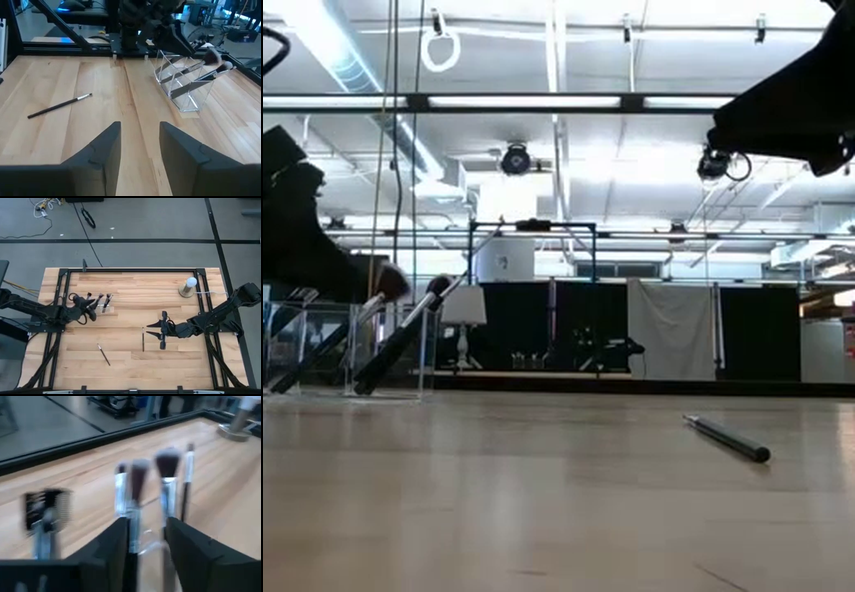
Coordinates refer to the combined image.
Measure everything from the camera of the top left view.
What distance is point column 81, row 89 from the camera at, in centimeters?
It's roughly 42.0 cm from the lens.
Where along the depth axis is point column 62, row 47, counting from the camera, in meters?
I'd estimate 0.568 m.
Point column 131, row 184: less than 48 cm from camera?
Yes.
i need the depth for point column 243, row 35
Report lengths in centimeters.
Roughly 366.5 cm from the viewpoint.
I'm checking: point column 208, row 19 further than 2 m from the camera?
Yes.
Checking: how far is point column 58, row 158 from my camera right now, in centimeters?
About 26.6 cm.
